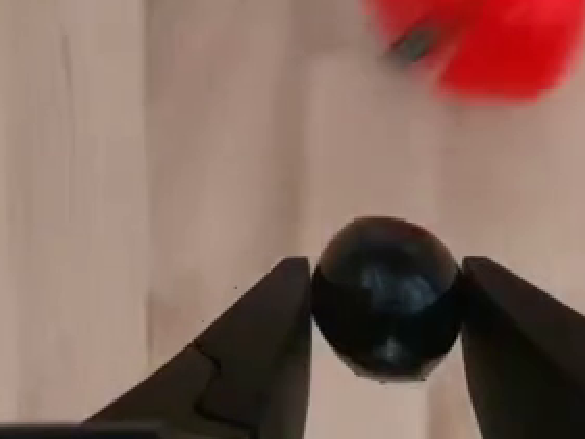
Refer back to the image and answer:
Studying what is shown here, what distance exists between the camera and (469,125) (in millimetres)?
192

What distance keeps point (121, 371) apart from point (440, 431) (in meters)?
0.101

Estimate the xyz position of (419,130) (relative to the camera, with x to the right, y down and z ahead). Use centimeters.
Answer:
(3.7, -2.6, 19.5)

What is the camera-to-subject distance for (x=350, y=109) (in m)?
0.196

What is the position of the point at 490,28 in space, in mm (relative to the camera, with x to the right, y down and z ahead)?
(45, -43, 148)

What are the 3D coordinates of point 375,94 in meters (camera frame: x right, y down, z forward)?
(0.025, -0.037, 0.195)

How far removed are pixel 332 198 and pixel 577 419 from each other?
137mm

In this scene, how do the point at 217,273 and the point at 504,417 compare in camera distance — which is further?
the point at 217,273

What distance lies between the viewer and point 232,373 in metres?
0.069

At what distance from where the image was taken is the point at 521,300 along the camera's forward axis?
8.8 cm

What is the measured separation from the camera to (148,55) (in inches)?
7.93

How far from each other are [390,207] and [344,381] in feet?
0.184

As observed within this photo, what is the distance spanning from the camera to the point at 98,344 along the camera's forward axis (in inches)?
8.64

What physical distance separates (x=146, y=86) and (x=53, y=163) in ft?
0.125

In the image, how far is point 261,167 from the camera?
203 millimetres

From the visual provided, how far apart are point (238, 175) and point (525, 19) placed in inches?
3.76

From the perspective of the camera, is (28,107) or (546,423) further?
(28,107)

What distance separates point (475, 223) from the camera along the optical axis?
0.647 feet

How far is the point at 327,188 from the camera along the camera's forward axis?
20.1 cm

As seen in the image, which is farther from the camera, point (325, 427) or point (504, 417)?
point (325, 427)

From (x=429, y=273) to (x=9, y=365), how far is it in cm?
17.6
